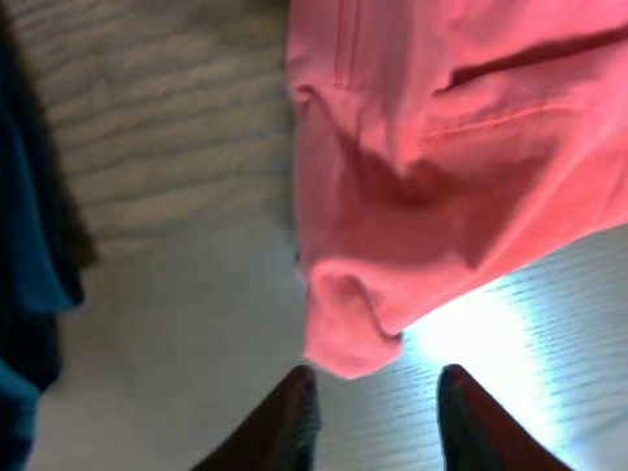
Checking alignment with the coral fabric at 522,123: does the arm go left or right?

Right.

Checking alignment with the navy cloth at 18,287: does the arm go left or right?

Left.

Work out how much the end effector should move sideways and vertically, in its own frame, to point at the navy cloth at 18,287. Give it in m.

0.150 m left, then 0.025 m down.

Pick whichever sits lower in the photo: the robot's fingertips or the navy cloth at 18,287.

The robot's fingertips.

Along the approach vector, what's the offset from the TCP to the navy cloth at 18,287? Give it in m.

Roughly 0.078 m.

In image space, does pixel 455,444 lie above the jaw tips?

No.

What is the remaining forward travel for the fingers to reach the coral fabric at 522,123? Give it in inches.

Roughly 3.9 in.

